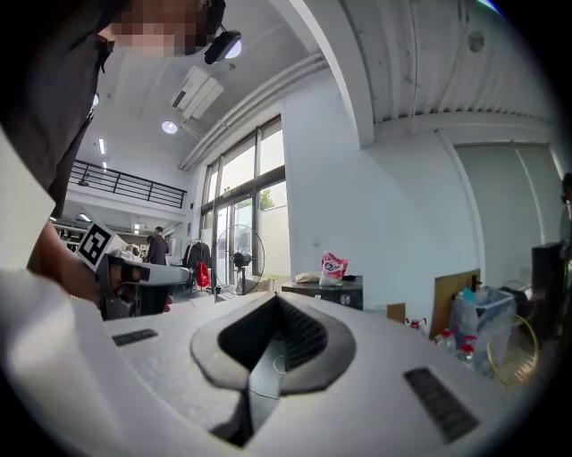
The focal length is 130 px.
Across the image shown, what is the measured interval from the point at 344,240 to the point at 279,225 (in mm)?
1213

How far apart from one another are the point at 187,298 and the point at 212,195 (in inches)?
118.30

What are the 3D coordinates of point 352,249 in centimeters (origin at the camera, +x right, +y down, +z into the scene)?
(81.2, 25.2, 143.1)

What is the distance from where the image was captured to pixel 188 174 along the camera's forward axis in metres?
4.686

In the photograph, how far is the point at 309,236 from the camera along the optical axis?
1743 millimetres

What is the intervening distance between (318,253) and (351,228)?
504 millimetres

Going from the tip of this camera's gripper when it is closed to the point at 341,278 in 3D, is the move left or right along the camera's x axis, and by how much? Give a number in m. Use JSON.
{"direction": "right", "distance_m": 0.441}

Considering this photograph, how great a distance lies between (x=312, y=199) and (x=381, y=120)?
1.453 meters

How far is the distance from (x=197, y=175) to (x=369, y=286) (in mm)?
5567

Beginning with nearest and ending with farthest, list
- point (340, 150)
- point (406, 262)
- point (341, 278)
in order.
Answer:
point (341, 278) < point (406, 262) < point (340, 150)

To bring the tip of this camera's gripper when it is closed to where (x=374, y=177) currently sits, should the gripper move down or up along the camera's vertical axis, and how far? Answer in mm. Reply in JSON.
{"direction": "up", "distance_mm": 657}

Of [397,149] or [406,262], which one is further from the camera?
[397,149]

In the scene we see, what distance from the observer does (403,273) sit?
3.582 feet

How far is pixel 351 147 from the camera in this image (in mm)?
1557

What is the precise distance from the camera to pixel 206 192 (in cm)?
421.4

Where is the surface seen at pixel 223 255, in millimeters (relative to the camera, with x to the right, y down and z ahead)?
(-1407, 690, 3123)

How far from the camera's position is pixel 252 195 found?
2.842 m

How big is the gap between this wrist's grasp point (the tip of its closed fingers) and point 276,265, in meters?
2.294

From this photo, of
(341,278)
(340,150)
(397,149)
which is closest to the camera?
(341,278)

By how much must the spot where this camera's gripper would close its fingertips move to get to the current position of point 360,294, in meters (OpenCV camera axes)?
(0.487, 0.352, 0.598)

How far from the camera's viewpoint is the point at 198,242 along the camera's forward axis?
311.7cm

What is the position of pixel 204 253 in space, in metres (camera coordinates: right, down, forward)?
(-1.982, 0.679, 3.166)

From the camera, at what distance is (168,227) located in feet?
17.360

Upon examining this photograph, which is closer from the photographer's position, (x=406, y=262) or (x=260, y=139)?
(x=406, y=262)

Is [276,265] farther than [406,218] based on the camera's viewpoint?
Yes

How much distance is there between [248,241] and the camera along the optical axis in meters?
2.736

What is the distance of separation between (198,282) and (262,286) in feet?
6.317
